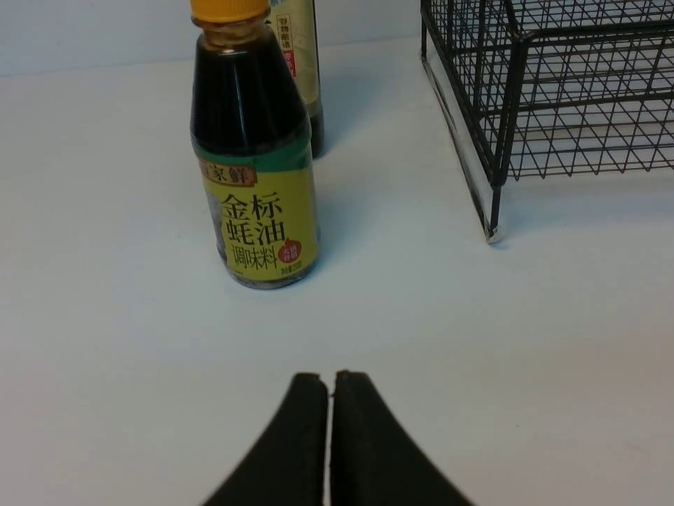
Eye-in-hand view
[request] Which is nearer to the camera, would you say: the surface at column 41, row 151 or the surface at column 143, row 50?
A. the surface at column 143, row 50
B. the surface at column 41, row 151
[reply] B
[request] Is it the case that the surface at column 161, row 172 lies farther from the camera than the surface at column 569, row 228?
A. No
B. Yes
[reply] B
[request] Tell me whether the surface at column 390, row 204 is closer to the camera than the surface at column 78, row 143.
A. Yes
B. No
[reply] A
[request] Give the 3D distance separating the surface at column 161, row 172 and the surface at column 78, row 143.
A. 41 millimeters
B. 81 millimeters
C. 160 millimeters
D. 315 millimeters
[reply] B
